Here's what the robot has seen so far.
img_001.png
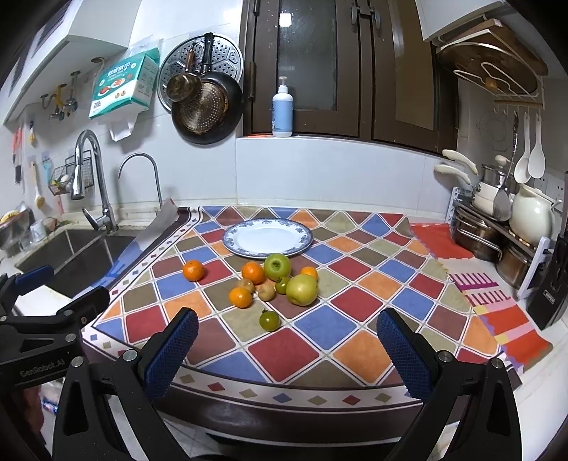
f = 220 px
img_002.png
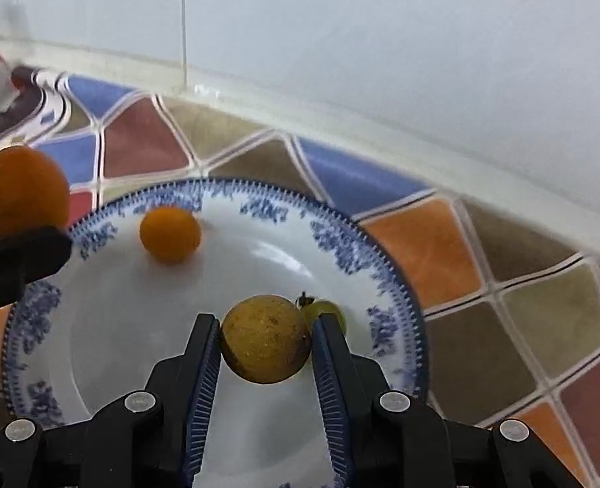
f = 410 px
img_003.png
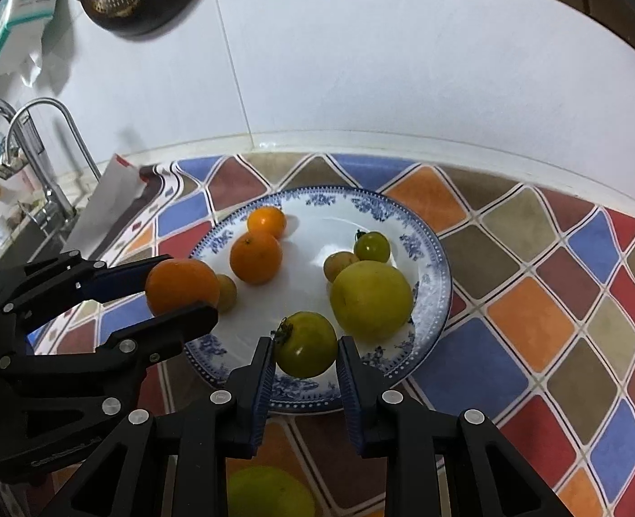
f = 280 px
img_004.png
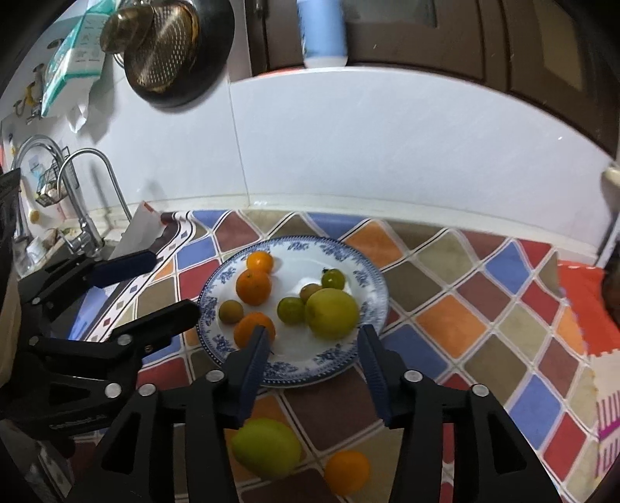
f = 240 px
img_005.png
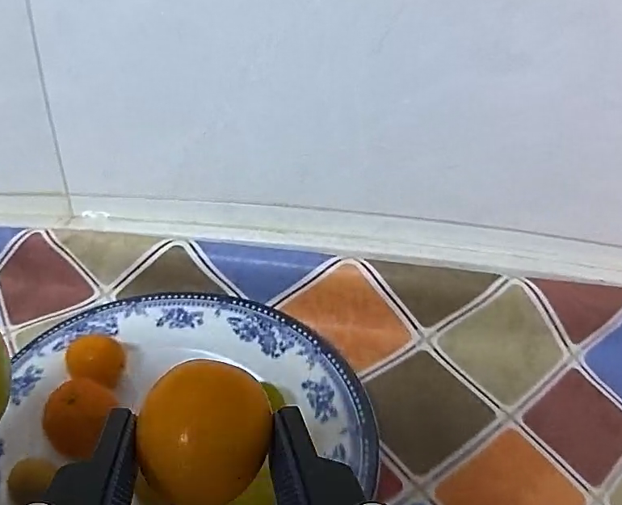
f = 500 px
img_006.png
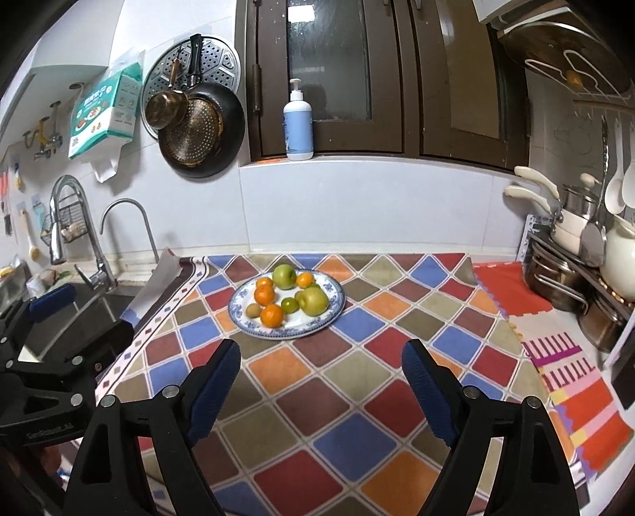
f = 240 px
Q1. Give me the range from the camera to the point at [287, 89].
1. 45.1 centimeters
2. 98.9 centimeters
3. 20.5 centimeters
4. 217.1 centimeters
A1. 1.

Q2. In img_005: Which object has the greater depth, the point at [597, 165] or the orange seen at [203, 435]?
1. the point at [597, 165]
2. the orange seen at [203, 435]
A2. 1.

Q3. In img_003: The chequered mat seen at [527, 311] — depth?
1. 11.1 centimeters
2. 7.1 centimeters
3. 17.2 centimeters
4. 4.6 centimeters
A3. 3.

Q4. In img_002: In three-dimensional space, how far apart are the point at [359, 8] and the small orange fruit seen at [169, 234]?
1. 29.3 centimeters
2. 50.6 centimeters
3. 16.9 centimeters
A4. 3.

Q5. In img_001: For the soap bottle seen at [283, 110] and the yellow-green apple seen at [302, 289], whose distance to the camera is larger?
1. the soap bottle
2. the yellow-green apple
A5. 1.

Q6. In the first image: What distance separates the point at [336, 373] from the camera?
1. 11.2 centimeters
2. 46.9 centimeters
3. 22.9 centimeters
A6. 3.

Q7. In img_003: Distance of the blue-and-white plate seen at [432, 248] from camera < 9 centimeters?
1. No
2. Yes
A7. 1.

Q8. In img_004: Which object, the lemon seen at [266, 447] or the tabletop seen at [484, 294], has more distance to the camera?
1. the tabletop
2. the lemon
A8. 1.

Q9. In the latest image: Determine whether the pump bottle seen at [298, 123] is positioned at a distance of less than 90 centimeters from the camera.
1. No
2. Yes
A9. 2.

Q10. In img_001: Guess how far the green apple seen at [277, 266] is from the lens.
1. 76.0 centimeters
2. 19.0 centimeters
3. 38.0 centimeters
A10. 3.

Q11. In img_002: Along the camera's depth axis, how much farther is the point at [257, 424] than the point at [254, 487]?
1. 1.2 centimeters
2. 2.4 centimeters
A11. 2.

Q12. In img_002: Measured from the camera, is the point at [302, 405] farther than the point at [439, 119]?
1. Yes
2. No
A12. 2.

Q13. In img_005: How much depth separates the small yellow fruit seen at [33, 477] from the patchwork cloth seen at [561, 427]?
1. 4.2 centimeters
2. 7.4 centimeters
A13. 2.

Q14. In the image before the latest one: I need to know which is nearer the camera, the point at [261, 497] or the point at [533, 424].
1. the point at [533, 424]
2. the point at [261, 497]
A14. 2.

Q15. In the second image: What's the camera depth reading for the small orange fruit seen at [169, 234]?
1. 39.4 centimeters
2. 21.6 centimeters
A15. 2.

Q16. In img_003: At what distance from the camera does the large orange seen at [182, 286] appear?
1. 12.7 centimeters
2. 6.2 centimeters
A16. 1.

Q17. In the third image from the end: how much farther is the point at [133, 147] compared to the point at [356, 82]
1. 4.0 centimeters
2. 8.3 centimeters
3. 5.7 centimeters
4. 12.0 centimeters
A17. 4.

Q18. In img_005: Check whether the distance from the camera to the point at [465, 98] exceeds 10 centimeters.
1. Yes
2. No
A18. 1.

